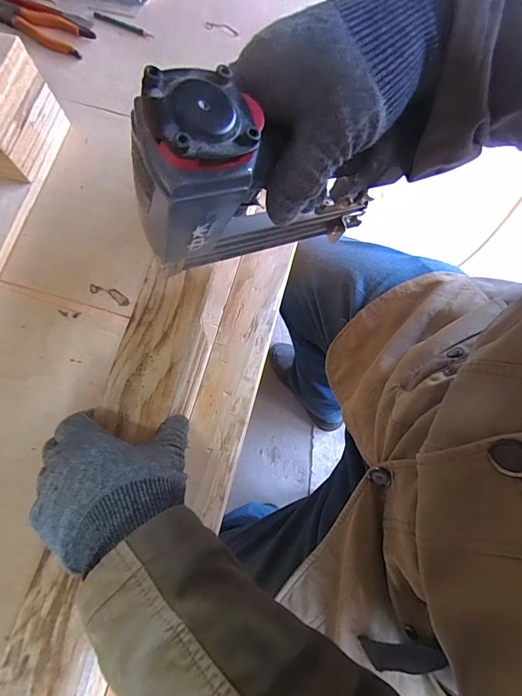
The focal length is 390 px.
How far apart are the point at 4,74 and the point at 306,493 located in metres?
0.954

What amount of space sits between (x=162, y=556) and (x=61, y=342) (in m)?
0.341

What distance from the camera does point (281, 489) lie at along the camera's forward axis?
0.989m

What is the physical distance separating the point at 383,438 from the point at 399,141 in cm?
25.4

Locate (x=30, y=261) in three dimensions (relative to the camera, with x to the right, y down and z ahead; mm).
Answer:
(-299, -111, 508)

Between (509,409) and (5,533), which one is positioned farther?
(5,533)

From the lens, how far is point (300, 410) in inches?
41.22

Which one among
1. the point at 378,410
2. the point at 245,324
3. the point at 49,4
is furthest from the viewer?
the point at 49,4

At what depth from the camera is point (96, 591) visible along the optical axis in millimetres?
222

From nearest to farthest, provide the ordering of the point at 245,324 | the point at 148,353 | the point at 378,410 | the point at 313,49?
the point at 313,49
the point at 148,353
the point at 378,410
the point at 245,324

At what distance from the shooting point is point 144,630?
8.21 inches

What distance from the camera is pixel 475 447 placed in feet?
0.708

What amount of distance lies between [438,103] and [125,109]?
1.606 feet

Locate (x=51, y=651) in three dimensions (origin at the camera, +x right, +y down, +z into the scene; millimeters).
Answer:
(-156, 226, 284)

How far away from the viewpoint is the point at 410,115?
0.248 m

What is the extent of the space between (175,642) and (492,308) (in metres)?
0.412

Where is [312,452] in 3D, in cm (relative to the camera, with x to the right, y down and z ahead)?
(13.5, 27.6, 102.1)

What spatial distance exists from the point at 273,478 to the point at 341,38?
94.1 centimetres

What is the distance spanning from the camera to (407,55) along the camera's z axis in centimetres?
20.7

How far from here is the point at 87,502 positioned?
0.257 m

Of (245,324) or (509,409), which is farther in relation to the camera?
(245,324)

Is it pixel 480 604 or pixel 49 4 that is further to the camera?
pixel 49 4

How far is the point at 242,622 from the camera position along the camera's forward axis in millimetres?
223
